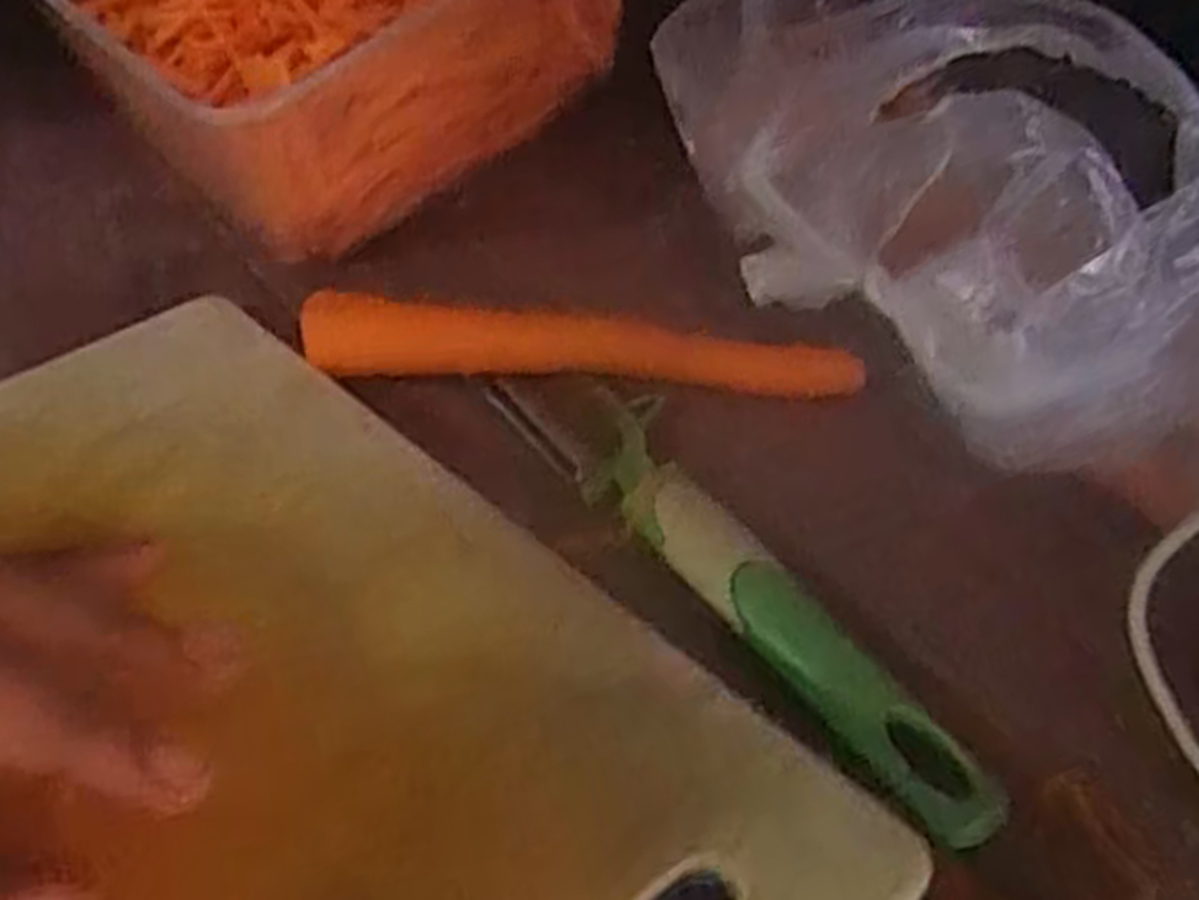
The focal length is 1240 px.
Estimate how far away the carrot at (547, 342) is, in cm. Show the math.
Endpoints: (299, 331), (862, 360)
Physical size ≈ 14.7 cm
Size in the image = √((862 - 299)² + (360 - 331)²) = 564 px
Depth = focal length × physical size / size in the image = 1240 × 14.7 / 564 = 32.3 cm
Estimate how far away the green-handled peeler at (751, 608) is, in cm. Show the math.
Endpoints: (549, 377), (991, 838)
Physical size ≈ 15.1 cm
Size in the image = √((991 - 549)² + (838 - 377)²) = 639 px
Depth = focal length × physical size / size in the image = 1240 × 15.1 / 639 = 29.3 cm
